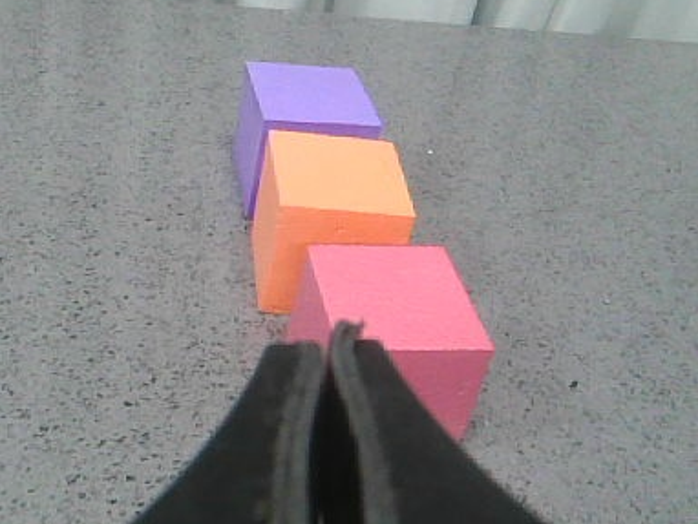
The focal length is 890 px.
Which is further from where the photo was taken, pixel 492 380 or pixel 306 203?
pixel 492 380

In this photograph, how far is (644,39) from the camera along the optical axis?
77.2cm

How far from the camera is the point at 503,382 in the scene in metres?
0.40

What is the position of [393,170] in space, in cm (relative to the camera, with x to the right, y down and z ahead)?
(2.0, -4.1, 40.3)

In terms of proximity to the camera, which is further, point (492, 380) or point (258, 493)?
point (492, 380)

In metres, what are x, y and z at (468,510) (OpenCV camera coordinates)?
(0.010, 0.020, 0.076)

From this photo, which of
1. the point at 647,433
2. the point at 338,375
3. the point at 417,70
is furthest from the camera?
the point at 417,70

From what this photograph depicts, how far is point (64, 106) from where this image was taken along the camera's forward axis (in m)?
0.51

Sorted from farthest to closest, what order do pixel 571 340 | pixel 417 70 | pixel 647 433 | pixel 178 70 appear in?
1. pixel 417 70
2. pixel 178 70
3. pixel 571 340
4. pixel 647 433

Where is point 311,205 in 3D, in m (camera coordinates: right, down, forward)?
(-0.016, -0.023, 0.370)

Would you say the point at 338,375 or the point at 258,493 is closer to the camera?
the point at 258,493

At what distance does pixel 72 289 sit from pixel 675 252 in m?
0.33

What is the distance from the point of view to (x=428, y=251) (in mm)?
366

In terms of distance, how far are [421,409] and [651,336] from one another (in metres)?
0.38

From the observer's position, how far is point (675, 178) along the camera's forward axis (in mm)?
583

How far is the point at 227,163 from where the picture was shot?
1.620 ft

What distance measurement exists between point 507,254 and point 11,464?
0.27m

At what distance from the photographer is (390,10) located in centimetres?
71.8

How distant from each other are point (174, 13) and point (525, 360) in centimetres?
37.5

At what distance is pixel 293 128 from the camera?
42.8 cm

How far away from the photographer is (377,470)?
0.273 ft

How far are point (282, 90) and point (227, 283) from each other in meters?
0.10

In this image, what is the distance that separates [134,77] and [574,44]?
0.37 meters
